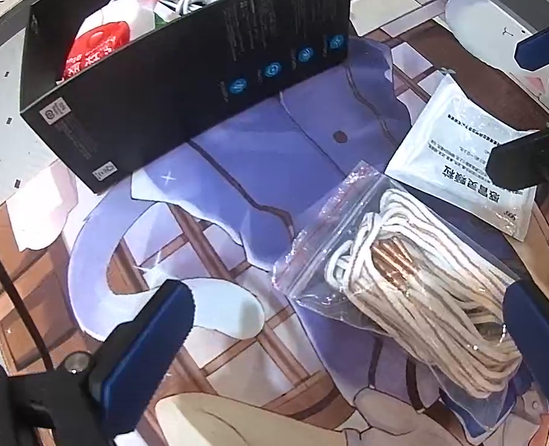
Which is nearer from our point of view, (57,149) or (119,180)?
(57,149)

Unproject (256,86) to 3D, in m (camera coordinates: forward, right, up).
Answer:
(0.198, -0.012, 0.076)

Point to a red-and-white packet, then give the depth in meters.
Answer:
(103, 42), 0.156 meters

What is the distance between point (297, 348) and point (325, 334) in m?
0.01

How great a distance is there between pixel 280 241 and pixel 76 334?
124mm

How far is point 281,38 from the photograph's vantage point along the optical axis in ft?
0.57

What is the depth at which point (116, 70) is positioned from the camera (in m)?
0.14

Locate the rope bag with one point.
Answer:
[412,287]

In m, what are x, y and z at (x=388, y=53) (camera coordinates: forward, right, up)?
(0.216, 0.073, 0.111)

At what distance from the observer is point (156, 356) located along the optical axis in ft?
0.31

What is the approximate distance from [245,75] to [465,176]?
13.1 cm

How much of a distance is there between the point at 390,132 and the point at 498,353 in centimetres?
13.1

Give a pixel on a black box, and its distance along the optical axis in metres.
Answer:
(208, 75), 0.173 metres

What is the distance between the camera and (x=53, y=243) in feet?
0.63

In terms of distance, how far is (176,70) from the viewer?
16.0cm

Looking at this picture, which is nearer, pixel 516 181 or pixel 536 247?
pixel 516 181

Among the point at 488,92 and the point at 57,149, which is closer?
the point at 57,149

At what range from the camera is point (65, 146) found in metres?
0.16

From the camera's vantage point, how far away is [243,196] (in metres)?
0.19

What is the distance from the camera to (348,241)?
0.17m
